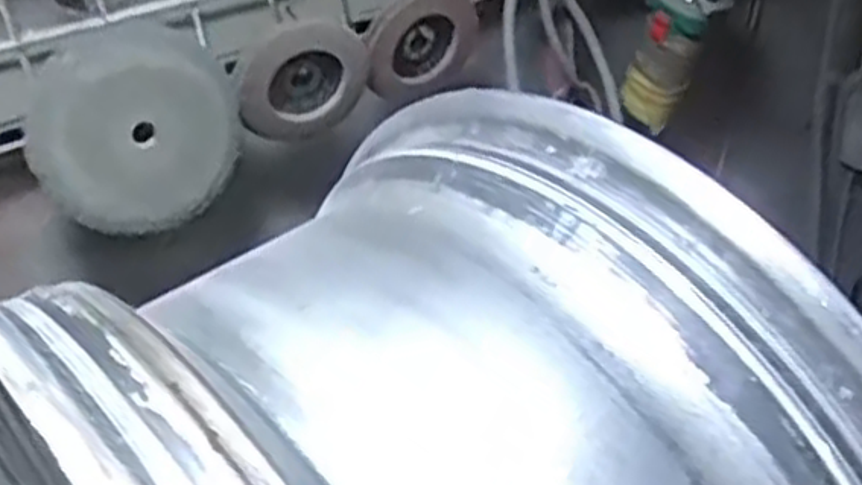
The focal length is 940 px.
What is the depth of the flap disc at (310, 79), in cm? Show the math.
Endpoints: (234, 71), (369, 71)
Actual size: about 9.2 cm
Size in the image = 369 - 234 = 135 px
Distance = focal length * actual size / size in the image = 940 * 9.2 / 135 = 64.1 cm
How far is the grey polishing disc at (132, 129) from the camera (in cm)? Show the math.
Endpoints: (25, 127), (240, 127)
Actual size: about 13.5 cm
Size in the image = 240 - 25 = 215 px
Distance = focal length * actual size / size in the image = 940 * 13.5 / 215 = 59.0 cm
